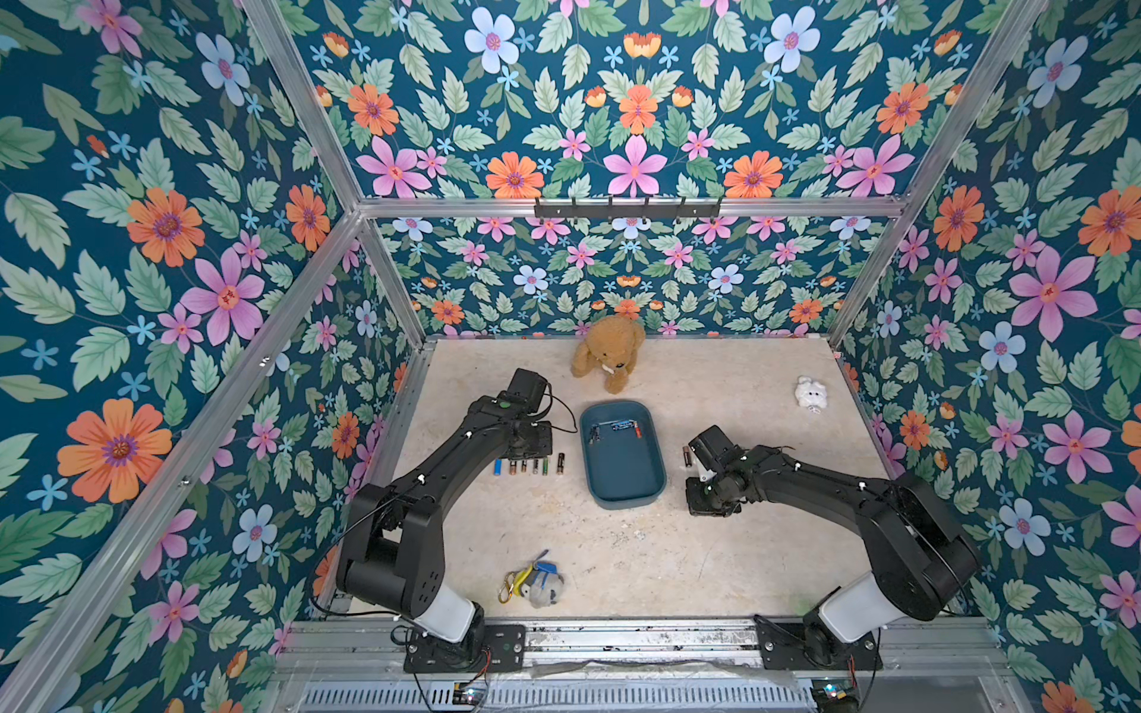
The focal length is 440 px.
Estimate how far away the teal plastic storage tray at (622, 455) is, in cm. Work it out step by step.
Real size: about 16.7 cm
Opposite edges: (585, 460), (659, 450)
Size in the image = sqrt((659 - 585)^2 + (460 - 450)^2) = 75 px
Distance = focal length * real size / size in the image = 440 * 16.7 / 75 = 98.0 cm
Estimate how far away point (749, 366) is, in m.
1.169
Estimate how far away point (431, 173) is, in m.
0.908
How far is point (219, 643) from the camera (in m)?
0.643
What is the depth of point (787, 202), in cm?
97.2
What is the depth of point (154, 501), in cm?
51.9
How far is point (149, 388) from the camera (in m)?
0.545
